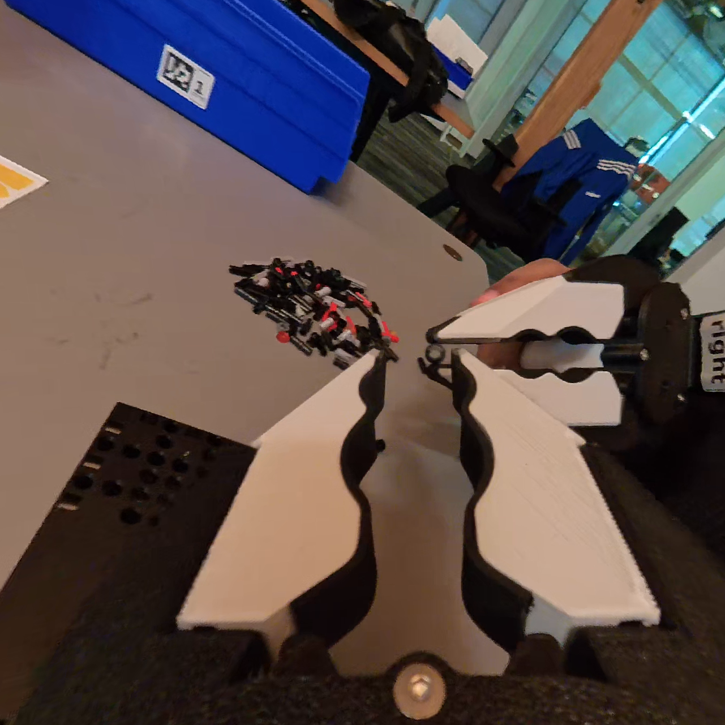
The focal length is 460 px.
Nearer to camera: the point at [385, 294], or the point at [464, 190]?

The point at [385, 294]

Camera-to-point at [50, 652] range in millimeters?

About 120 millimeters

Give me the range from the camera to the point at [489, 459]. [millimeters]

About 88 millimeters

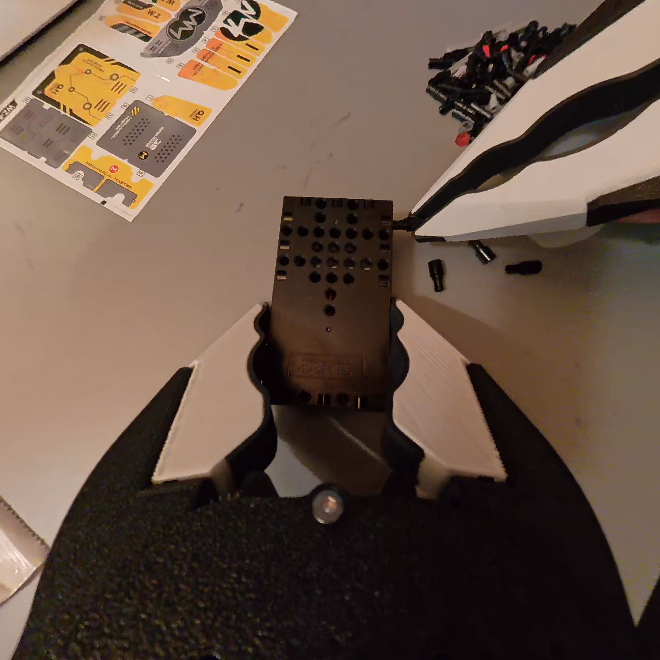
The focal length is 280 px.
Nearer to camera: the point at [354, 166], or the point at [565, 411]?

The point at [565, 411]

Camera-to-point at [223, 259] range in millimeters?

About 162 millimeters

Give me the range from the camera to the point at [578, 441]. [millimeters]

About 140 millimeters

